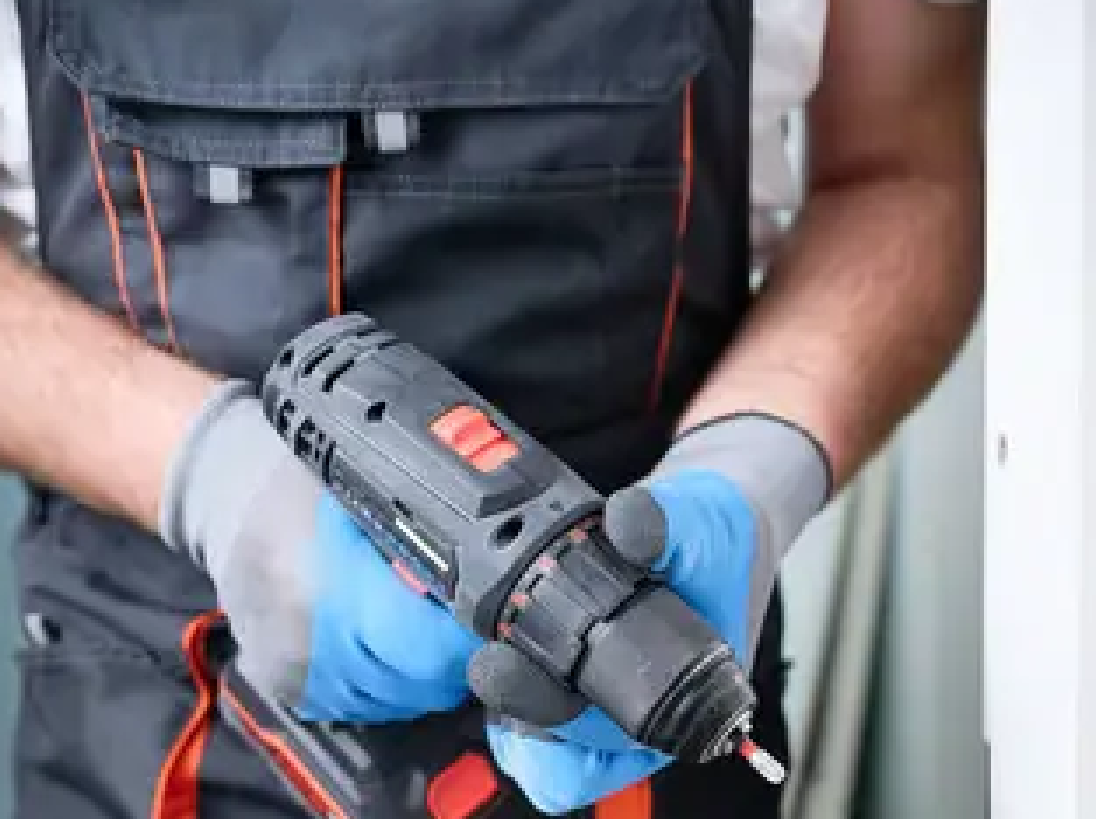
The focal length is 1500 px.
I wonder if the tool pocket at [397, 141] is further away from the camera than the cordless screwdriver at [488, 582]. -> yes
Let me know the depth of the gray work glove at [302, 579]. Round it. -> 50 centimetres
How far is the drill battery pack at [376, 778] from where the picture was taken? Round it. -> 51 centimetres
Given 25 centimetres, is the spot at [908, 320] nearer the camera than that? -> no
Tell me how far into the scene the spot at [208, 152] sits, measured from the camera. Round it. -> 53 centimetres
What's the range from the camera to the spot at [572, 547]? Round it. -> 45 centimetres
